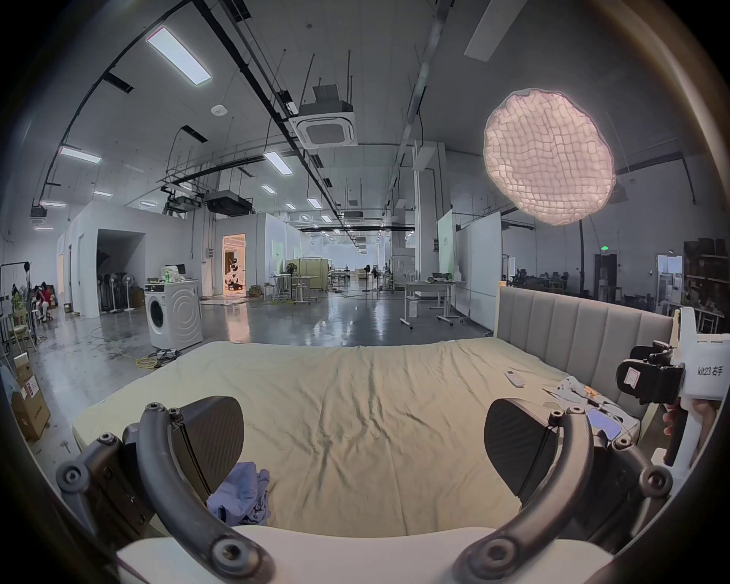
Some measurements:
Compute the depth of the surface at (x=514, y=147) in camera coordinates.
A: 93 inches B: 35 inches C: 57 inches D: 151 inches
Answer: B
How far away does the surface at (x=468, y=145) sit from the point where this was shot?
A: 217 inches B: 104 inches
Answer: A
Depth estimate for the surface at (x=272, y=132), please.
A: 77 inches B: 116 inches C: 177 inches D: 270 inches
Answer: C
For the surface at (x=311, y=364) and the surface at (x=327, y=440), how much farther from the camera is the first?
A: 20 inches B: 44 inches
Answer: A
